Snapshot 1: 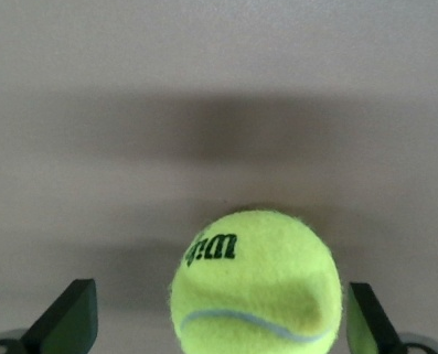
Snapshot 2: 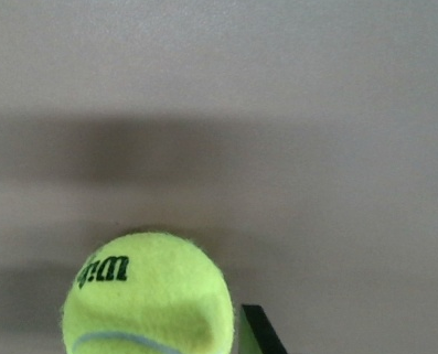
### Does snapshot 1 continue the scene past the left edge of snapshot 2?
yes

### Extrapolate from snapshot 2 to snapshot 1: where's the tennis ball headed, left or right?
right

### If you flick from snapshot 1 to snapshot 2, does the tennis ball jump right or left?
left

